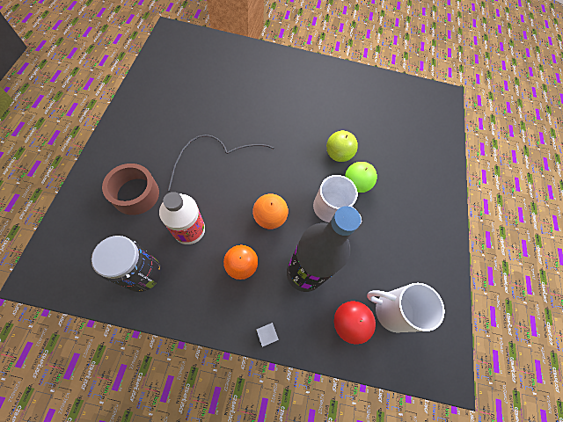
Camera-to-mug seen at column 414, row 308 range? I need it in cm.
60 centimetres
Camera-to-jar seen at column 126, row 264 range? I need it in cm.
46 centimetres
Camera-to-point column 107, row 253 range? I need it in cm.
46 centimetres
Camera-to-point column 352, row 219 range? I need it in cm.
34 centimetres
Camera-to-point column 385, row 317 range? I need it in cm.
56 centimetres
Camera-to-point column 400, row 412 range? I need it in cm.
112 centimetres
